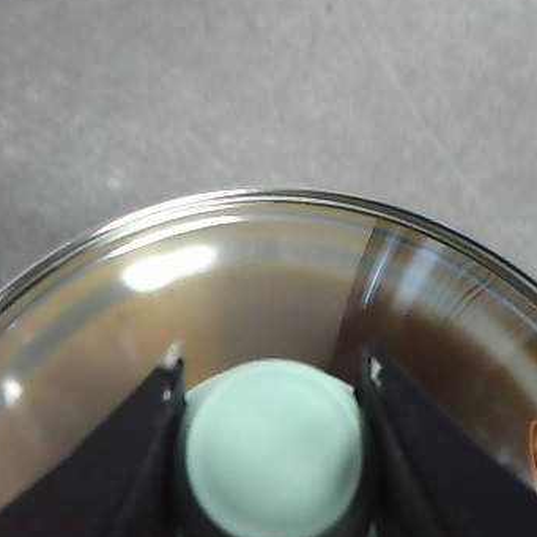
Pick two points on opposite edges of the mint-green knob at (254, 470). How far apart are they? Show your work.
Real span: about 2.7 cm
Edges: (175, 470), (372, 470)
Span in the image = 372 - 175 = 197 px
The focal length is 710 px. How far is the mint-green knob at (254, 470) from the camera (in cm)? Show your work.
Depth = focal length * real span / span in the image = 710 * 2.7 / 197 = 9.7 cm
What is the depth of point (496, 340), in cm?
16.1
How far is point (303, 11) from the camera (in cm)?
46.3
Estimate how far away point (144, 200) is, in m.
0.371
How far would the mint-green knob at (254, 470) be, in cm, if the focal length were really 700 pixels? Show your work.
Depth = focal length * real span / span in the image = 700 * 2.7 / 197 = 9.6 cm
